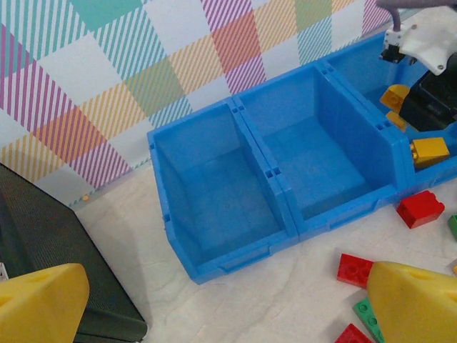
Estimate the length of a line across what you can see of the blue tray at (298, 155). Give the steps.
Real span: about 25.0 cm
Edge pixels: (269, 81), (332, 229)
Span in pixels = sqrt((332 - 269)^2 + (229 - 81)^2) = 161 px
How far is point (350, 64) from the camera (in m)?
0.477
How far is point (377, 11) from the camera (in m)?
0.633
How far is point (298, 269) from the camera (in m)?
0.389
